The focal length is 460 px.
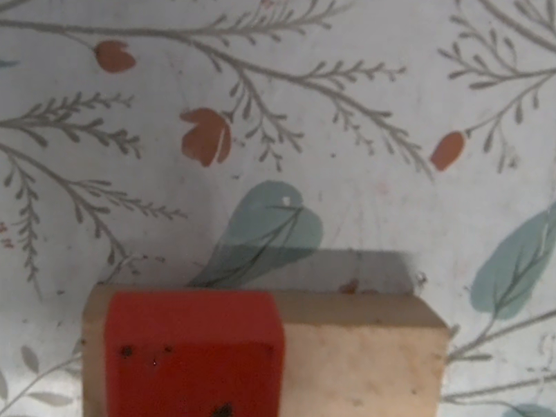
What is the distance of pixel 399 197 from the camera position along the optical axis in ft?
0.36

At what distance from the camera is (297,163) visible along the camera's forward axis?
4.09 inches

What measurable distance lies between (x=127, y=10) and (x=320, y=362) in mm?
77

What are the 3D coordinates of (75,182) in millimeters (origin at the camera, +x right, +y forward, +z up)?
(-44, 95, 5)

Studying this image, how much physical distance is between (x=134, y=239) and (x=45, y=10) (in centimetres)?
4.8

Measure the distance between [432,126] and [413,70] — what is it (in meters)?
0.01

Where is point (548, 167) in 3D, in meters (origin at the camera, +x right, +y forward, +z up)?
(0.057, 0.116, 0.009)

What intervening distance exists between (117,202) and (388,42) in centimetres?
6.5

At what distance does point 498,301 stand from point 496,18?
0.06 metres

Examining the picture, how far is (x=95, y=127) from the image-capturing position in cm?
9.3

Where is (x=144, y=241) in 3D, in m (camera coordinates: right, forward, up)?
(-0.030, 0.101, -0.007)

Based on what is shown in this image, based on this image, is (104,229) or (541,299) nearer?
(104,229)

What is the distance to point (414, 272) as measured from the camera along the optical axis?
4.55 inches

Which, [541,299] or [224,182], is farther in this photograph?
[541,299]

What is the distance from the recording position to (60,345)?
103 mm

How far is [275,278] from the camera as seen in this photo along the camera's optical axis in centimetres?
10.9

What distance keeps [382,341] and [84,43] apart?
0.08 m

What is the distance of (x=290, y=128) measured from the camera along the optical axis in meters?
0.10

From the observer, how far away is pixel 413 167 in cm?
10.9

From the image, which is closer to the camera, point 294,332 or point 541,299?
point 294,332

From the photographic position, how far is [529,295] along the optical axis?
0.12 meters
